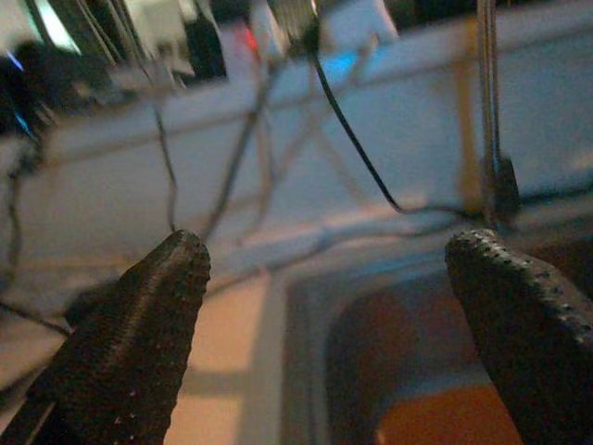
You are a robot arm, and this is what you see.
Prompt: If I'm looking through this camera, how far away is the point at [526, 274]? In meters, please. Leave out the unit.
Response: 0.070

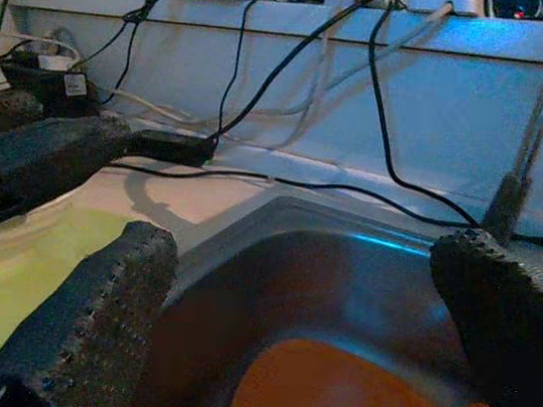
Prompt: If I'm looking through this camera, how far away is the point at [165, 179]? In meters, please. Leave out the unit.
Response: 0.544

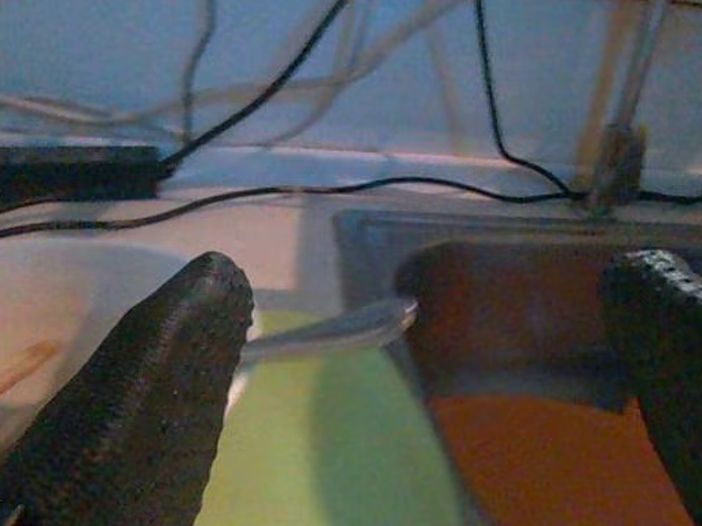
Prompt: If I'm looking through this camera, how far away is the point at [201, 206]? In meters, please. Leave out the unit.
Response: 0.457

